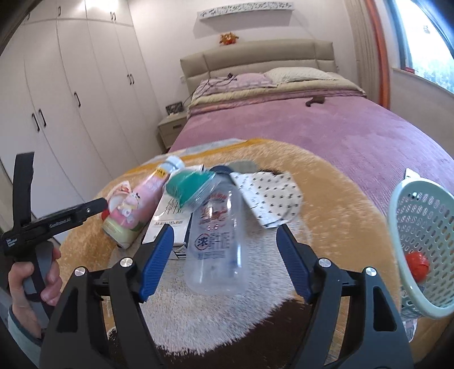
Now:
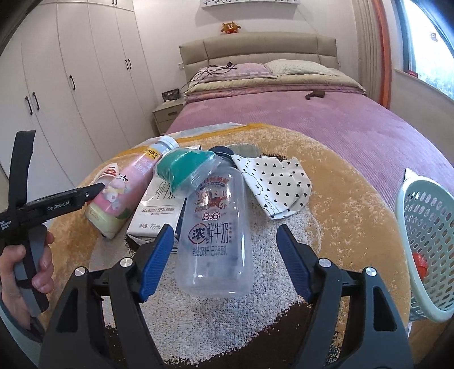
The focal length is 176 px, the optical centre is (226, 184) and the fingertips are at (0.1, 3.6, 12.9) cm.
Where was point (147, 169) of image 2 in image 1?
[157, 187]
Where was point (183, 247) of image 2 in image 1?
[191, 254]
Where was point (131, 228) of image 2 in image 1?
[146, 239]
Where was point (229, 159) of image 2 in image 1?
[228, 177]
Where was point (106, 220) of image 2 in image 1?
[122, 232]
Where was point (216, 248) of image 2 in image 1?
[217, 253]
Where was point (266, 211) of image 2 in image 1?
[260, 221]
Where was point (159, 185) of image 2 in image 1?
[168, 202]
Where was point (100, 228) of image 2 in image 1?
[117, 240]
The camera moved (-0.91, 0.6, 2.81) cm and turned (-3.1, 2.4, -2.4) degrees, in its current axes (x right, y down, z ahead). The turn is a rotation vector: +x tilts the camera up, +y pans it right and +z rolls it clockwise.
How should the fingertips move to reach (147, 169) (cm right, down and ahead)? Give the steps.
Same point in image 1: (157, 187)
Lens distortion: small
Corrected for the turn = (157, 187) rotated by (3.1, -2.4, 2.4) degrees = (148, 174)
Parallax in y = 174 − 169 = 5 px, too small to triangulate
Estimated depth ≈ 21.1 cm
Right of the camera ≈ -10.3 cm
Down from the camera ≈ -1.9 cm
Offset = (right, down, depth) − fingertips = (-10.3, -1.9, 21.1) − (0.1, 3.6, 12.9) = (-10.4, -5.5, 8.2) cm
Would the fingertips close on that exact spot? no
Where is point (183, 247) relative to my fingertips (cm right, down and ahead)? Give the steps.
Same point in image 1: (191, 254)
Lens distortion: small
Corrected for the turn = (191, 254) rotated by (3.1, -2.4, 2.4) degrees = (181, 242)
Parallax in y = 242 − 247 = -5 px, too small to triangulate
Estimated depth ≈ 11.9 cm
Right of the camera ≈ -3.1 cm
Down from the camera ≈ 4.6 cm
Offset = (right, down, depth) − fingertips = (-3.1, 4.6, 11.9) − (0.1, 3.6, 12.9) = (-3.2, 1.0, -1.0) cm
Would the fingertips close on that exact spot? maybe
